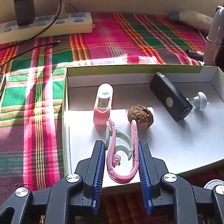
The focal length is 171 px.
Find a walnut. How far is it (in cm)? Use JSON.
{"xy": [140, 116], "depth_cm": 17.7}
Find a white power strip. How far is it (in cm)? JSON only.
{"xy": [37, 30], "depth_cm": 30.8}
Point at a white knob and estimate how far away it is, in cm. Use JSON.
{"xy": [199, 101], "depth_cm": 21.0}
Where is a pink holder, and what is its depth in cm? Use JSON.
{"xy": [103, 103], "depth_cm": 19.1}
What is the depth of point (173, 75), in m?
0.245
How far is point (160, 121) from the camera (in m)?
0.205
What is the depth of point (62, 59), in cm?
27.0
